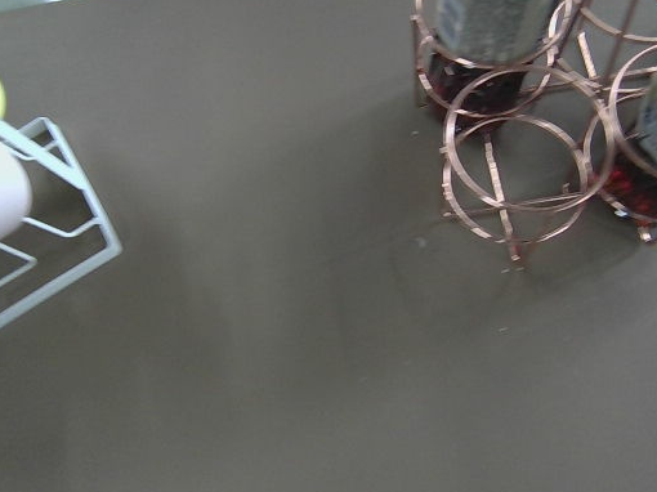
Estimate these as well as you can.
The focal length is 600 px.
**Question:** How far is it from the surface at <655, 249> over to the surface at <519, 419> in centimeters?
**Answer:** about 14.8 cm

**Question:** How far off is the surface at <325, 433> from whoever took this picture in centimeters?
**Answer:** about 40.1 cm

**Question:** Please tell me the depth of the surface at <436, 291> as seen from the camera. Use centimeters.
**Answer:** about 41.4 cm

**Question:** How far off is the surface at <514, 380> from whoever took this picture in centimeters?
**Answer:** about 39.2 cm

